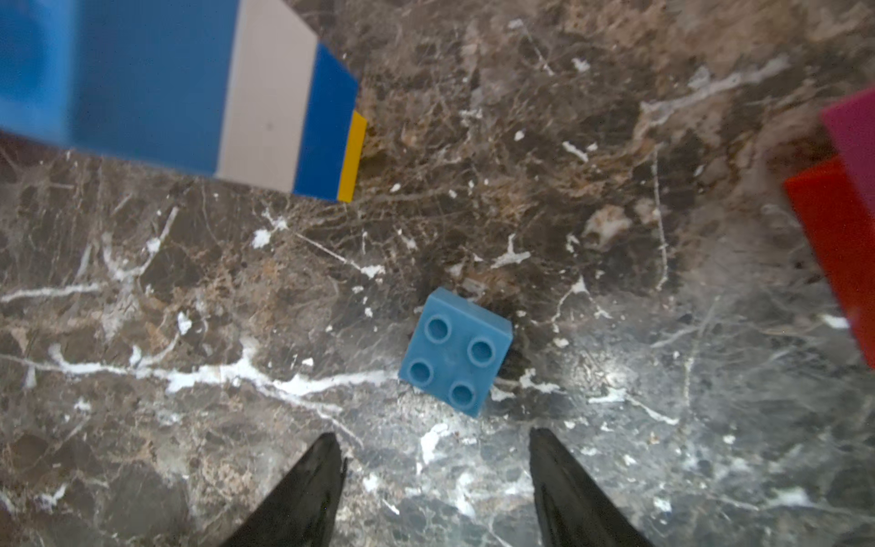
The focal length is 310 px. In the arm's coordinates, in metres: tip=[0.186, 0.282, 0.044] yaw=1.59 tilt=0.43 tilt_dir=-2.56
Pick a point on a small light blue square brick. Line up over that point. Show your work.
Small light blue square brick: pixel (455, 352)
Spot straight below the gripper: (448, 417)
Gap right in the picture ≈ 0.002 m
Gap up in the picture ≈ 0.023 m
Picture right, in the arm's axes = (cos(yaw), sin(yaw)) = (cos(1.59), sin(1.59)) = (-0.019, 1.000)
Picture up, in the arm's axes = (-sin(yaw), cos(yaw)) = (-1.000, -0.019)
Move = gap right * picture right + gap up * picture up = 0.002 * (-0.019, 1.000) + 0.023 * (-1.000, -0.019) = (-0.023, 0.002) m
New position = tip + move = (0.186, 0.282) + (-0.023, 0.002) = (0.163, 0.284) m
Distance to move = sqrt((-0.023)^2 + 0.002^2) = 0.023 m
Lined up to begin with (within 0.02 m)? 0.023 >= 0.02, so no
